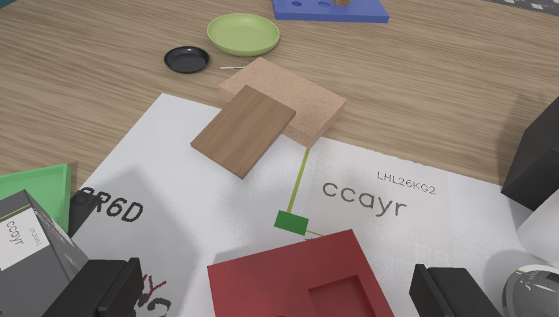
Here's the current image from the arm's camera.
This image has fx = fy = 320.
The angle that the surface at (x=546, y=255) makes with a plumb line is 8°.
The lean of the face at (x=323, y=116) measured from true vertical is 90°.
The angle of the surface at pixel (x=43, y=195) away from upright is 90°.
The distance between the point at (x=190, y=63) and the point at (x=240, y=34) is 9.8 cm.
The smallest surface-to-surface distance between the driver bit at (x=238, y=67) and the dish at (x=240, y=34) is 1.4 cm.
